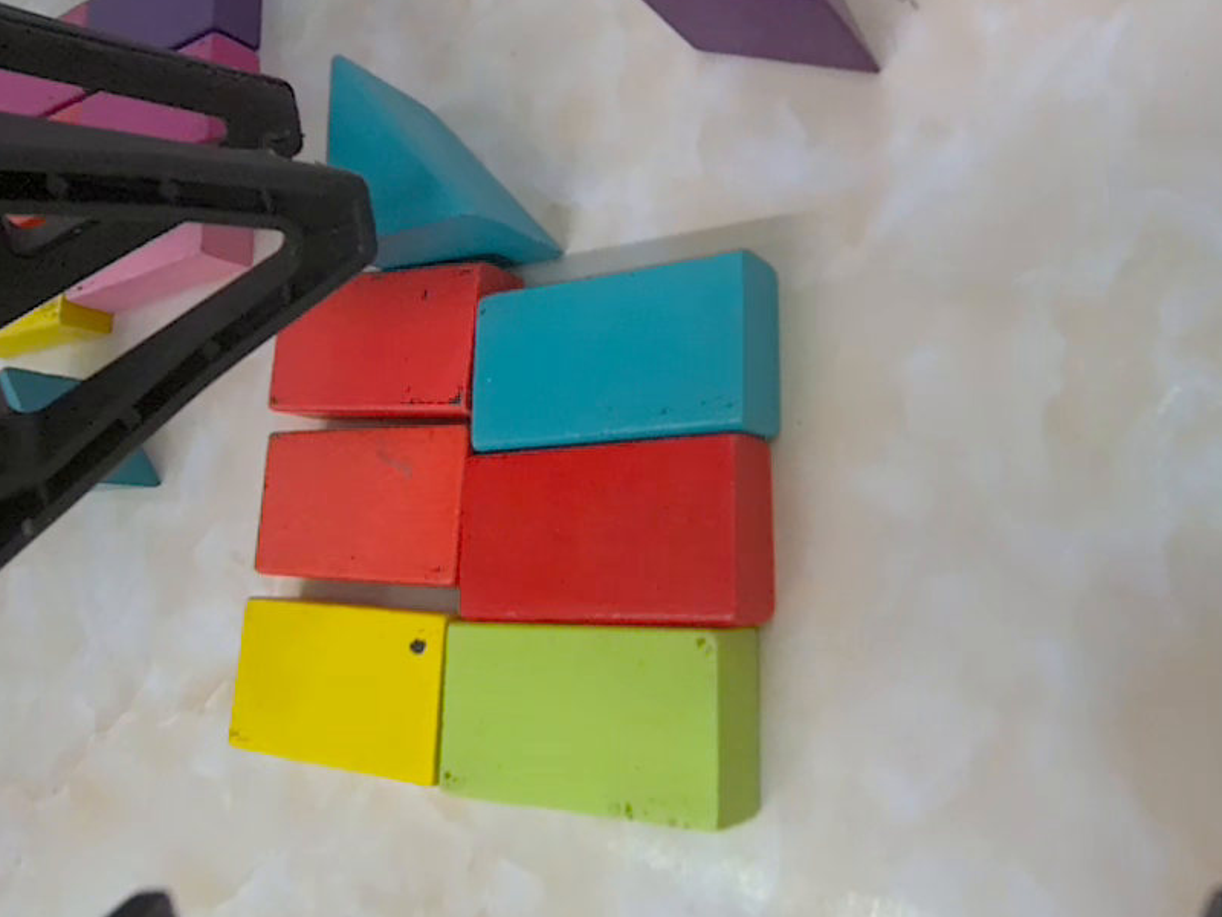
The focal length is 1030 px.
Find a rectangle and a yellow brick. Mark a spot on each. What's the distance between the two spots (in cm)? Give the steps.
Rectangle: pixel (642, 352), depth ≈ 18.7 cm
Yellow brick: pixel (336, 696), depth ≈ 21.1 cm
Offset across the image ≈ 9.1 cm
Depth offset = 21.1 - 18.7 = 2.4 cm
Total distance = √(offset across the image² + depth offset²) = √(9.1² + 2.4²) = 9.4 cm
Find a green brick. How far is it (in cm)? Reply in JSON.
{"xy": [590, 720], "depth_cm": 18.0}
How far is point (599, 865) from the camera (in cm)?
19.1
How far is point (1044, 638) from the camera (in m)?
0.159
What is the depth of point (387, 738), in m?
0.203
